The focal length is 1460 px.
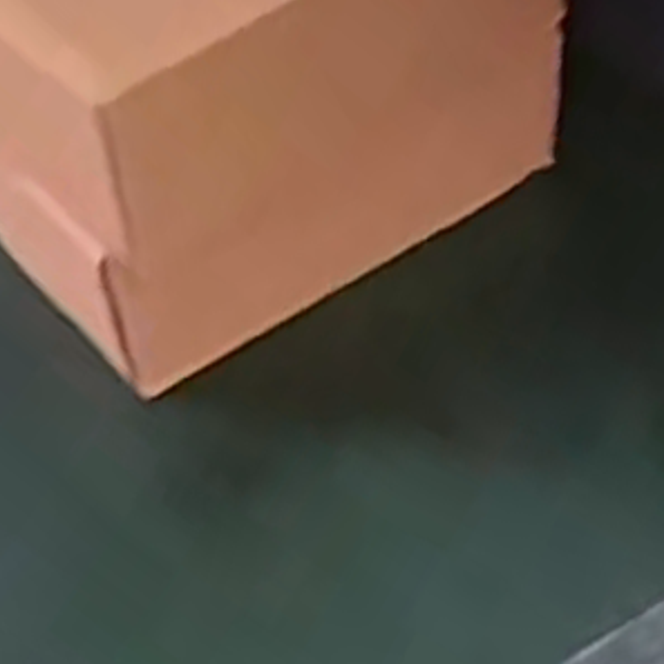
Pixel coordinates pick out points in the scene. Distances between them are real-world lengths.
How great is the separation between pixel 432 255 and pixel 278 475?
0.102 m

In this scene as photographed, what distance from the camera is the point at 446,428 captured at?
1.380 feet

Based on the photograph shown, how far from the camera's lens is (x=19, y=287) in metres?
0.465

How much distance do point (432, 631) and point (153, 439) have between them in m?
0.106

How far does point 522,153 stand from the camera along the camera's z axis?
1.540 feet

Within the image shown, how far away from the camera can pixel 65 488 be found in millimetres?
408

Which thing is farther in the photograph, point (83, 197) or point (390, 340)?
point (390, 340)

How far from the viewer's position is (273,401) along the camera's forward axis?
0.431m

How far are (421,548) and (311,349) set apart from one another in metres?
0.095

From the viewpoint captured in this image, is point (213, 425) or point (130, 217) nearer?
point (130, 217)

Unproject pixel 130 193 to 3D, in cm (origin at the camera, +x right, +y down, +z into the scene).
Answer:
(-4.9, -3.4, 36.0)

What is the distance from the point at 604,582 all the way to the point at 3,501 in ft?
0.541

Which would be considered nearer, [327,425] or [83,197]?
[83,197]

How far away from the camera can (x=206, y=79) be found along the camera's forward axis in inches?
14.08

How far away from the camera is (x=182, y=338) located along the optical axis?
0.412 metres

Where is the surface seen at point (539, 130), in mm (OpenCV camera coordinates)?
(66, -64, 467)

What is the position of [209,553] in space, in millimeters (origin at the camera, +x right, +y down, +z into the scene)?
(-32, 58, 381)

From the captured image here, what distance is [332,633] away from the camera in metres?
0.360

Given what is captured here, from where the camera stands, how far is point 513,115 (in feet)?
1.502

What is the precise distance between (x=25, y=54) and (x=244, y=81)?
0.177 feet
